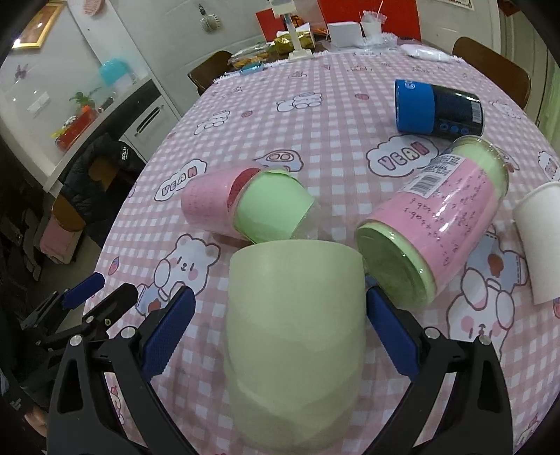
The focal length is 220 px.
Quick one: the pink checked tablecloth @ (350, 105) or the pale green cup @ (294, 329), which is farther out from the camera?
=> pink checked tablecloth
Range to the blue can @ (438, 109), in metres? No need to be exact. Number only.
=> 0.16
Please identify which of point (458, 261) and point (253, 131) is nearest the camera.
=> point (458, 261)
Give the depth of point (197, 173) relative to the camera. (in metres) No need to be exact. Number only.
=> 0.29
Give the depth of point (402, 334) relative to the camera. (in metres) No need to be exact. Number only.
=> 0.07
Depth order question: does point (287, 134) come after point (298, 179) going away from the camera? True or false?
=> true
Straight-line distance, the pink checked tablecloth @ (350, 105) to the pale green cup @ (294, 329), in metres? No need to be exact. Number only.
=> 0.32
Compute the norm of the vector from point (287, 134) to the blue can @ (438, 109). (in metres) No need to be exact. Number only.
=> 0.20
